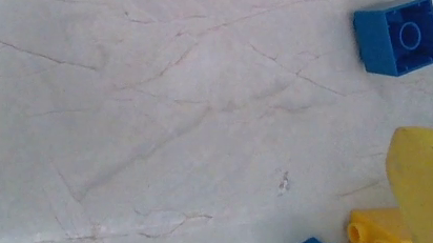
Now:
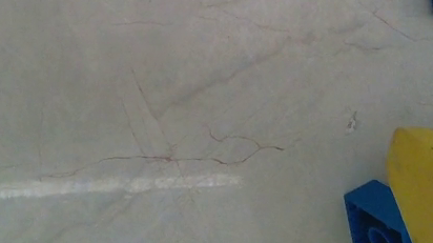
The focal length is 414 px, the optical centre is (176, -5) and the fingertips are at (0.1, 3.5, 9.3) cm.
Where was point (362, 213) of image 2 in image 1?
out of view
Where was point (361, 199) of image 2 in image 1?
out of view
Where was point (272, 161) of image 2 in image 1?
[202, 230]
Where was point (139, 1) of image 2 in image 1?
[53, 92]
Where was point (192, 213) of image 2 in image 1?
out of view
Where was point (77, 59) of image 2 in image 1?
out of view
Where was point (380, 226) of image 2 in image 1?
out of view
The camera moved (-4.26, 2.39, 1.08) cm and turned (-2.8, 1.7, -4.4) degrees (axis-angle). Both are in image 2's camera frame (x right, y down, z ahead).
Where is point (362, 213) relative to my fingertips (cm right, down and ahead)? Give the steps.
Same point in image 1: out of view, so can't triangulate
Estimated depth: about 18.1 cm
Right of the camera: about 8.2 cm
Down from the camera: about 9.7 cm
From the fingertips = (right, down, depth) - fingertips = (8.2, 9.7, 18.1) - (0.1, 3.5, 9.3) = (8.1, 6.2, 8.8) cm
Is that point where the fingertips would close? no
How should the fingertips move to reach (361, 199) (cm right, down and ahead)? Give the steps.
Same point in image 1: out of view, so can't triangulate
Estimated depth: about 18.3 cm
Right of the camera = (x - centre x) * depth / focal length = (361 - 176) * 18.3 / 414 = 8.2 cm
Down from the camera = (y - centre y) * depth / focal length = (199 - (-5)) * 18.3 / 414 = 9.0 cm
From the fingertips = (right, down, depth) - fingertips = (8.2, 9.0, 18.3) - (0.1, 3.5, 9.3) = (8.1, 5.5, 9.0) cm
Is that point where the fingertips would close? no
